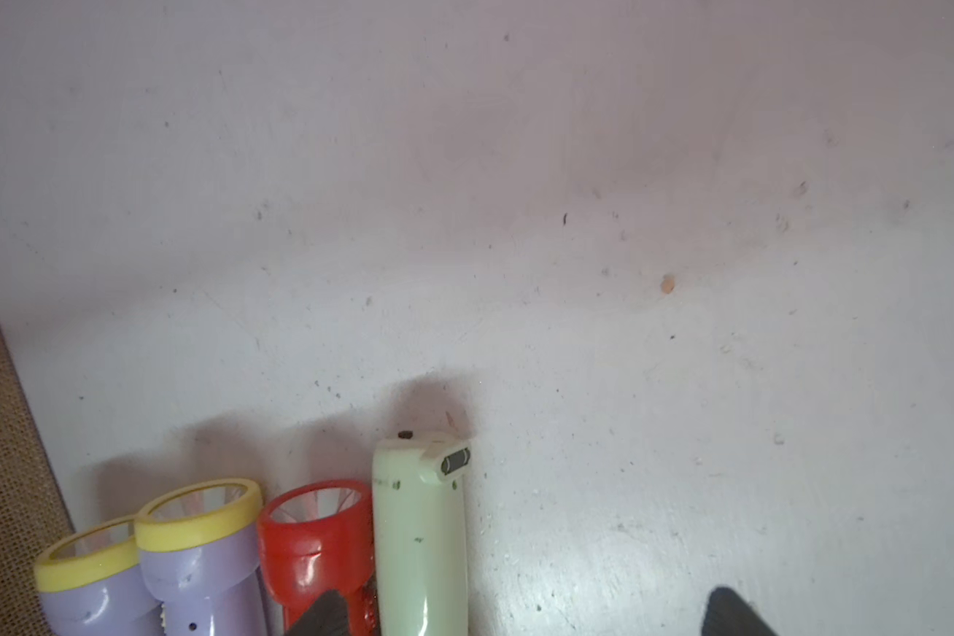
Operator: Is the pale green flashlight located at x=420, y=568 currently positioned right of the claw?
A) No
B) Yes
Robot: A
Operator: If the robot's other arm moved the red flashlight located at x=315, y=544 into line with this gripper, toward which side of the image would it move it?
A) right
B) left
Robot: A
